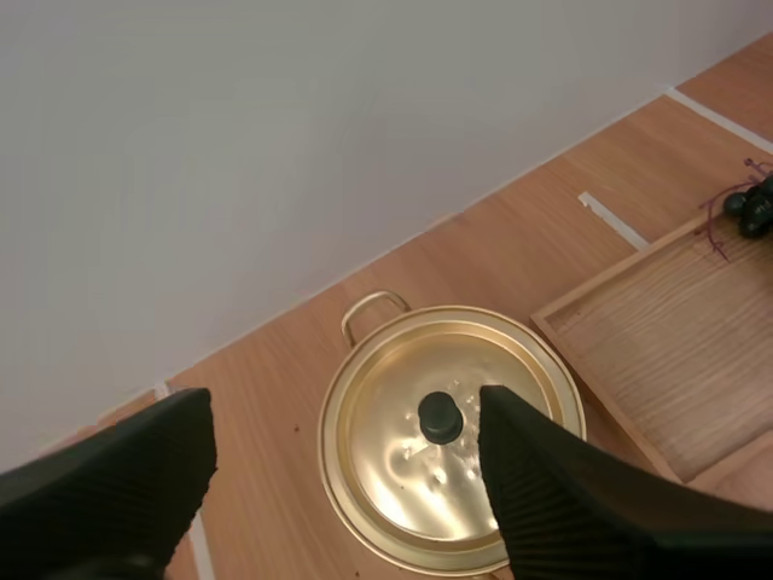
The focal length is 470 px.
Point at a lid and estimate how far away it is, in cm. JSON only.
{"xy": [399, 453], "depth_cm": 29.6}
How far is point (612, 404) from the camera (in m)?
0.33
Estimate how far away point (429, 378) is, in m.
0.32
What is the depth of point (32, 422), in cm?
41.6
